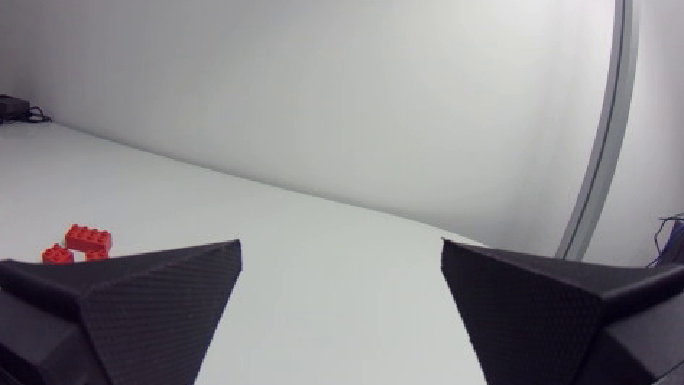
Input: Who's closer to the camera, the point at (475,74) or the point at (268,227)?
Output: point at (268,227)
Input: What's the range from the camera to the point at (579,65)? Use millimetres. No need to be exact. Digits only.
Output: 689
Input: Depth of the point at (224,372) from the viewer? Use millimetres. No need to be exact. Digits only.
Output: 250
Input: What's the depth of the point at (269,190) in this frame? Use millimetres. No need to be exact. Digits only.
Output: 758
Input: What's the distance from my viewpoint to the point at (292,89)? Use millimetres. No need to be exact. Digits only.
Output: 738
